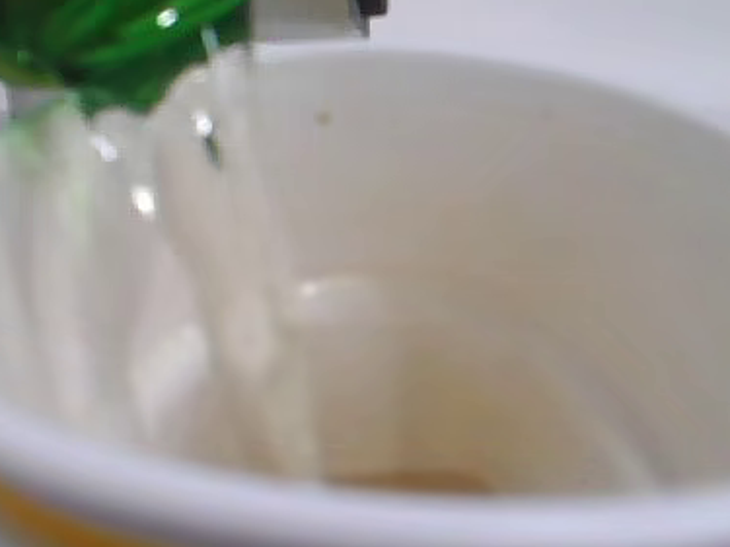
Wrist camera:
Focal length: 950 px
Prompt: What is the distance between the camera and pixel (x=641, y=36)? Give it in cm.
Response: 45.5 cm

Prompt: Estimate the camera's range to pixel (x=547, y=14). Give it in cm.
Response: 48.5 cm

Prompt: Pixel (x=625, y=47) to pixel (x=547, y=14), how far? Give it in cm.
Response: 5.8 cm

